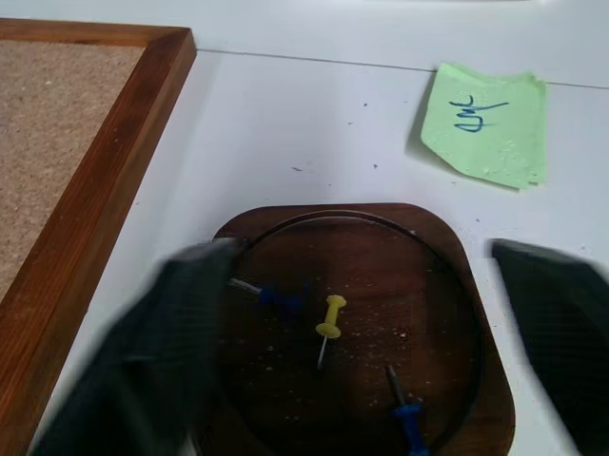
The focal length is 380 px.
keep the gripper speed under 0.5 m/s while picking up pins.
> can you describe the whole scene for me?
a dark wooden tray with rounded corners sits on a white surface and holds some pushpins. a wood-framed cork board comes in from the left, and there's a note with handwriting at the upper right. blurry dark gripper fingers show at both sides of the view.
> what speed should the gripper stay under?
it should stay under 0.5 m/s.
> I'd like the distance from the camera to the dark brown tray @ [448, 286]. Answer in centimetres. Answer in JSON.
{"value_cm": 15.5}
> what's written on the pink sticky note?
the sticky note is actually green, and it has a short blue handwritten scribble that's hard to read.
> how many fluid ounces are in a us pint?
there are 16 us fluid ounces in a us pint.
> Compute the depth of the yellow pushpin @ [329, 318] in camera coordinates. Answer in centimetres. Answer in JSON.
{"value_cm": 14.5}
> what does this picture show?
it shows a few pushpins on a dark wooden tray, with a sticky note and part of a framed cork board nearby on a white surface.
